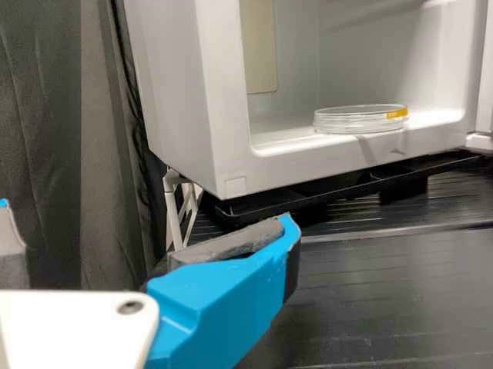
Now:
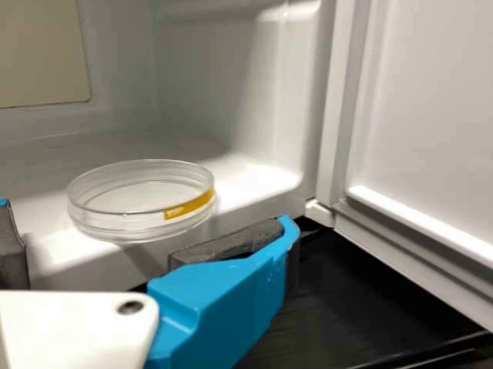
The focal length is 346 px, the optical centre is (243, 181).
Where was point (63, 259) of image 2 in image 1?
[327, 140]
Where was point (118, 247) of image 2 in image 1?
[354, 138]
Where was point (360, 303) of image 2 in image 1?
out of view
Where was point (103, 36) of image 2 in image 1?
[287, 44]
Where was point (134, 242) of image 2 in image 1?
[361, 135]
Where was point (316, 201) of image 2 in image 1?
[476, 133]
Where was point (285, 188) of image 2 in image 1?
[451, 121]
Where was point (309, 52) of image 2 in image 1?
[469, 20]
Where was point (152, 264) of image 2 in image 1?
[370, 154]
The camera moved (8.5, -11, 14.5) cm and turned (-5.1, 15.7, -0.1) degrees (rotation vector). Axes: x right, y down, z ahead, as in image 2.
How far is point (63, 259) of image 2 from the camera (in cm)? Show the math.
Same point in image 1: (327, 140)
Lens distortion: small
With the camera's turn undone = (327, 140) rotated by (5.1, -15.7, 0.1) degrees = (231, 110)
Parallax in x = 231 - 63 = 168 px
Pixels from centre = 231 - 243 = -12 px
Depth = (focal length * move right - pixels from centre * move ahead) / parallax = (346 * 8.5 - (-12) * 14.5) / 168 = (2941 - (-174)) / 168 = 3115 / 168 = 18.5 cm
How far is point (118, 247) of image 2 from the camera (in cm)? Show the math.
Same point in image 1: (354, 138)
Lens distortion: small
With the camera's turn undone = (354, 138) rotated by (5.1, -15.7, 0.1) degrees = (257, 109)
Parallax in x = 257 - 118 = 139 px
Pixels from centre = 257 - 243 = 14 px
Depth = (focal length * move right - pixels from centre * move ahead) / parallax = (346 * 8.5 - 14 * 14.5) / 139 = (2941 - 203) / 139 = 2738 / 139 = 19.7 cm
